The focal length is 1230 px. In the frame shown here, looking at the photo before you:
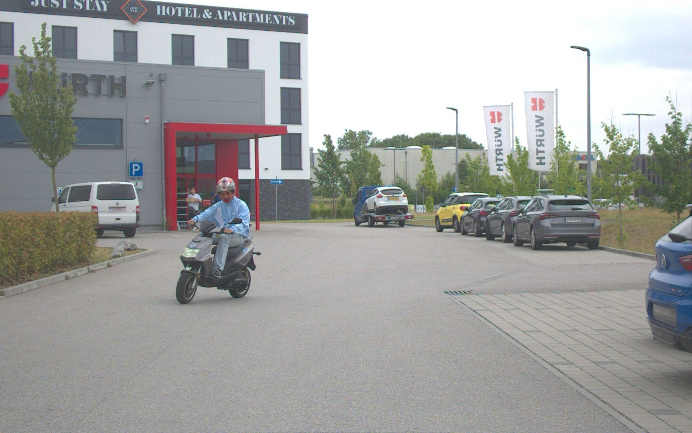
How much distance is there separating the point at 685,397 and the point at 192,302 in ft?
29.4

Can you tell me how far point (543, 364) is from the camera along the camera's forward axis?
11.1 metres

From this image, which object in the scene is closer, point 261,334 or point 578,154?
point 261,334

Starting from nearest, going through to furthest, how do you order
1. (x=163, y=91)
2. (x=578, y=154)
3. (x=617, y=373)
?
1. (x=617, y=373)
2. (x=163, y=91)
3. (x=578, y=154)

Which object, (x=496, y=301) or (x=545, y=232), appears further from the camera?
(x=545, y=232)

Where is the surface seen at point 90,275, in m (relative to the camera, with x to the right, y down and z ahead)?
(-4.58, 1.15, 22.37)

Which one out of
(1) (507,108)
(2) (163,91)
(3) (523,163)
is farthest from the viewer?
(1) (507,108)

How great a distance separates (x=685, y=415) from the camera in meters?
8.55

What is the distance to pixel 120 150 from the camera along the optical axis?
49050 mm

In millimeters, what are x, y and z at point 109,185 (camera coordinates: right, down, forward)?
(-8158, -920, 43058)

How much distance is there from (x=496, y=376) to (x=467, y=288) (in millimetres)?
9268

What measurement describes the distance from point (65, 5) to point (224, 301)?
64722 millimetres

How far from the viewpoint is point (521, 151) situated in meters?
67.5

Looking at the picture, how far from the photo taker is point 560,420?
8.28 meters

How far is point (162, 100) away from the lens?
49920 millimetres

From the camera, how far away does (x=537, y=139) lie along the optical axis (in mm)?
60359

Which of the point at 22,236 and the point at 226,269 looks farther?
the point at 22,236

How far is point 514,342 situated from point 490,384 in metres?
2.92

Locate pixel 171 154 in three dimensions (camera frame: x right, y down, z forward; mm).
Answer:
(-6992, -2307, 50090)

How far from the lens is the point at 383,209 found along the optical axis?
230 feet

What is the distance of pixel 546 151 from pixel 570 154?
316 centimetres

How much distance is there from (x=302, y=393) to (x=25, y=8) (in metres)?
72.0

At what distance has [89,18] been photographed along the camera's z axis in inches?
3117
